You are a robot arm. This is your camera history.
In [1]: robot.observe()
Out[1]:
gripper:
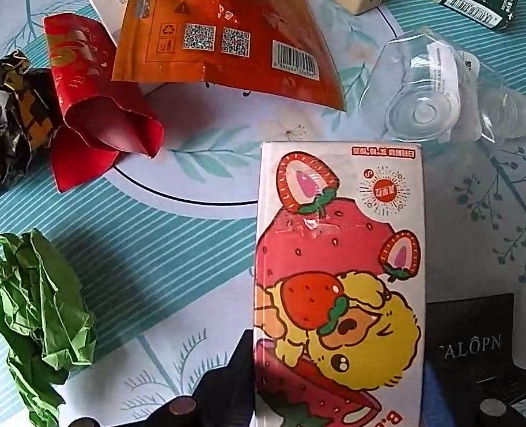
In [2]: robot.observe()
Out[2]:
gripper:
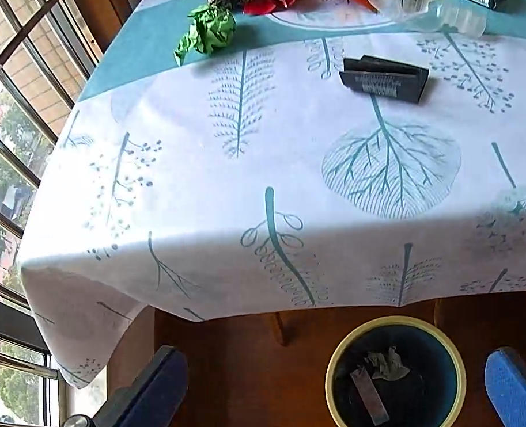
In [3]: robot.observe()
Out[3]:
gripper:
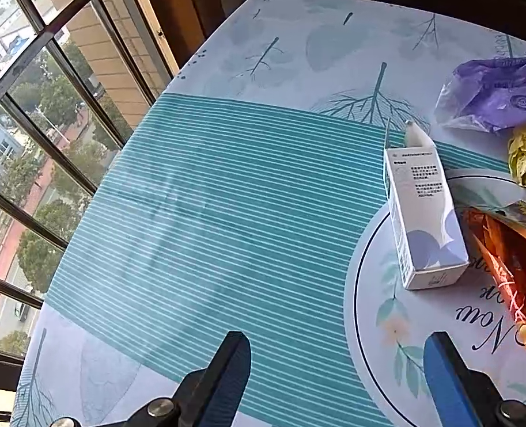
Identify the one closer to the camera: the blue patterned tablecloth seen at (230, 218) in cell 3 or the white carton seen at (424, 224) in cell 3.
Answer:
white carton
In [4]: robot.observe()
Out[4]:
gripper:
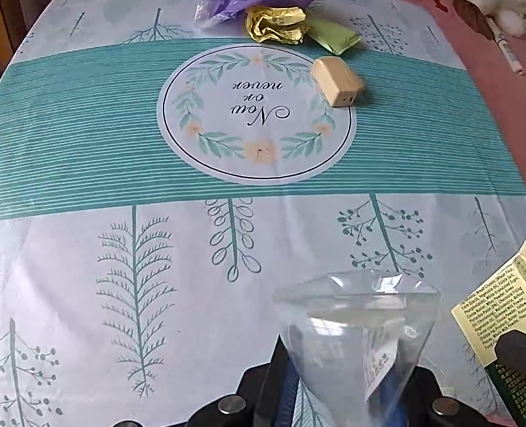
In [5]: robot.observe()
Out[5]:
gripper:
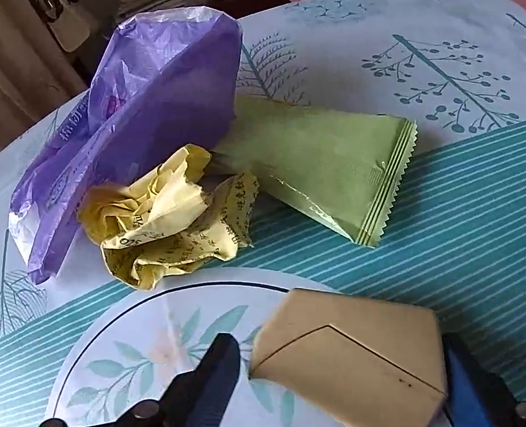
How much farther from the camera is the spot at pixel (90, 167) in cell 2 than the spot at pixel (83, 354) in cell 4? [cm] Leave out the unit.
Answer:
9.3
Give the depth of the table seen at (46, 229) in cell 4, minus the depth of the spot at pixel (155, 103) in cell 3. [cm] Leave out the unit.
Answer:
-8.1
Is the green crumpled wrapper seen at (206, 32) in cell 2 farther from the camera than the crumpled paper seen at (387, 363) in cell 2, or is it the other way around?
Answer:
crumpled paper
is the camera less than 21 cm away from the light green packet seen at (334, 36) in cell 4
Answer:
Nope.
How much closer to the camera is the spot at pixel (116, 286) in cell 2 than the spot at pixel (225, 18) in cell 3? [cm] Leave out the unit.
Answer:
42.3
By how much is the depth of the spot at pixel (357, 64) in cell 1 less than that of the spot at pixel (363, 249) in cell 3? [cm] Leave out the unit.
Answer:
3.5
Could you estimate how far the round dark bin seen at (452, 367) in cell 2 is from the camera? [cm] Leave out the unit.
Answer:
51.2
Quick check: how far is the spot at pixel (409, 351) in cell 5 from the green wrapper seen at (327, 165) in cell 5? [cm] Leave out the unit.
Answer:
8.0
